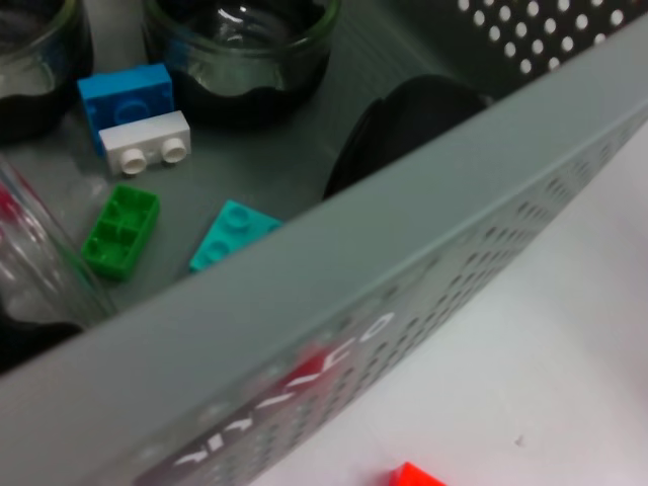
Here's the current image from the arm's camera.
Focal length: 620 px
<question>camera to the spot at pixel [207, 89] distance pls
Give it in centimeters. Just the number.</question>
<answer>23.2</answer>
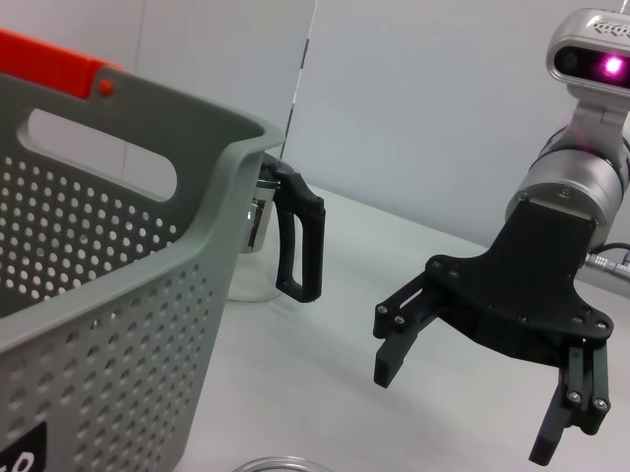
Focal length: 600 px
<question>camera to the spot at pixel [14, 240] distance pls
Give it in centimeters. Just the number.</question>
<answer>38.2</answer>
